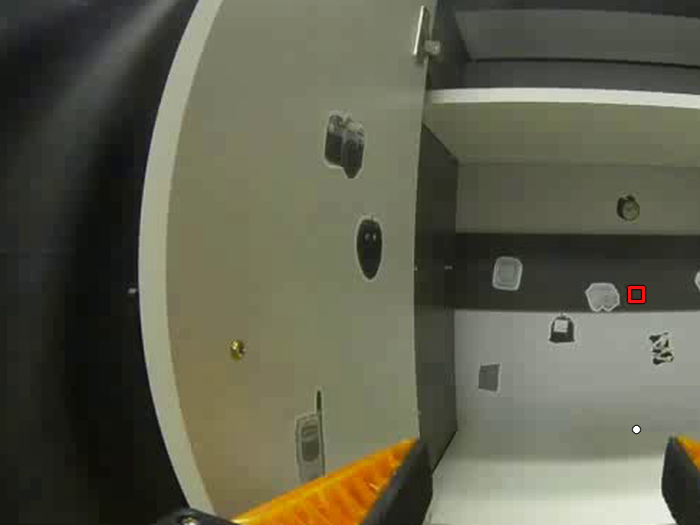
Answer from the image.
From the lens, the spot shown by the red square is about 50.6 cm away.
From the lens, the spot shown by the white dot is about 50.1 cm away.
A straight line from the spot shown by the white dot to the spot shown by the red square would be 22.2 cm long.
